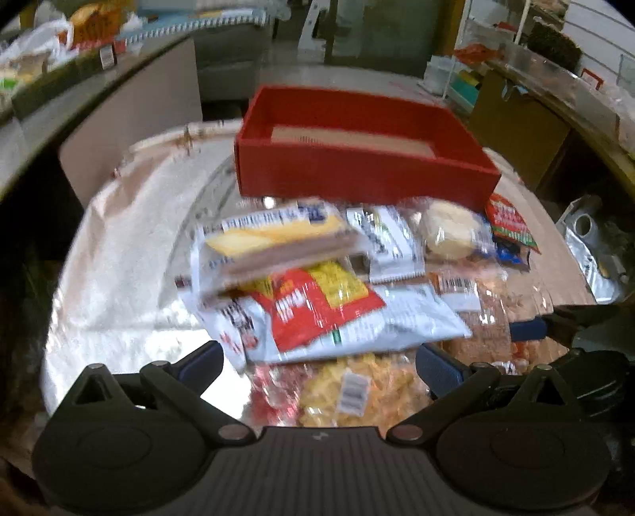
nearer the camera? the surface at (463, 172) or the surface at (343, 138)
surface at (463, 172)
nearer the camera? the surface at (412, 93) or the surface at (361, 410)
surface at (361, 410)
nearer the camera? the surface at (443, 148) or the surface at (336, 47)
surface at (443, 148)
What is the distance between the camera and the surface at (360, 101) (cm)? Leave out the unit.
37.1
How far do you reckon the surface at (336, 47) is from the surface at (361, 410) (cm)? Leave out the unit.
200.5
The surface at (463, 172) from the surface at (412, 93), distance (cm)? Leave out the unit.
141.4
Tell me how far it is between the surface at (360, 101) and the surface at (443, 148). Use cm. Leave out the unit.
14.2
